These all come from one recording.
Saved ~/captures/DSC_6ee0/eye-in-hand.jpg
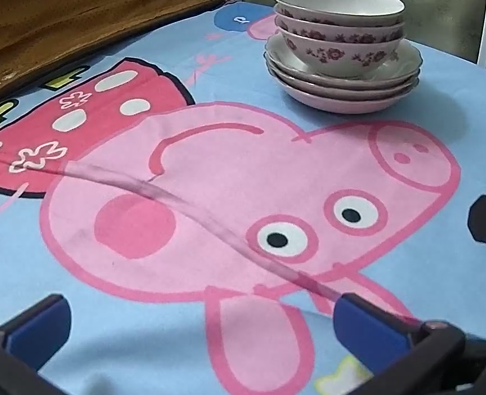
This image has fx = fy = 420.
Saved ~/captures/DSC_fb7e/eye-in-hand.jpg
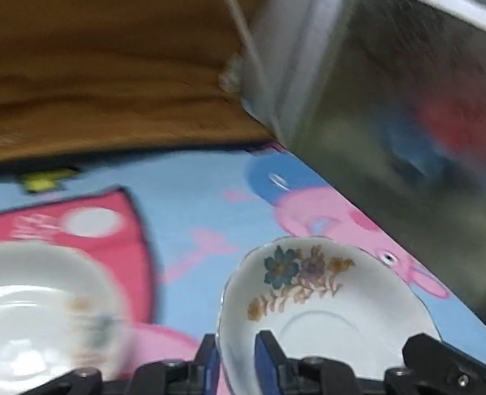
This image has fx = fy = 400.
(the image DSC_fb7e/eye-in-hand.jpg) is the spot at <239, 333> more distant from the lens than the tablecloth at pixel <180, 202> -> no
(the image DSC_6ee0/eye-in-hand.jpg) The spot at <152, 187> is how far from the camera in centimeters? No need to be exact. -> 23 centimetres
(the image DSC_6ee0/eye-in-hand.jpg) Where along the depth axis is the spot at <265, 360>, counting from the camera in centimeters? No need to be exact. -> 16 centimetres
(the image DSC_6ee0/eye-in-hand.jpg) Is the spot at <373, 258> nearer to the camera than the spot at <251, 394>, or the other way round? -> the spot at <251, 394>
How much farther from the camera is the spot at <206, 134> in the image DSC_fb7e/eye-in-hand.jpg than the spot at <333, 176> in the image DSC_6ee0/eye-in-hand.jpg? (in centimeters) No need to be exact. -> 17 centimetres
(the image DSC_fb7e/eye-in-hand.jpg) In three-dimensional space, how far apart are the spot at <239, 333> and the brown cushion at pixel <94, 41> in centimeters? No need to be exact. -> 36 centimetres
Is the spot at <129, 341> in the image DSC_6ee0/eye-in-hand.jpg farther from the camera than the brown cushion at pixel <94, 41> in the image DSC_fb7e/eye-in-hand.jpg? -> no
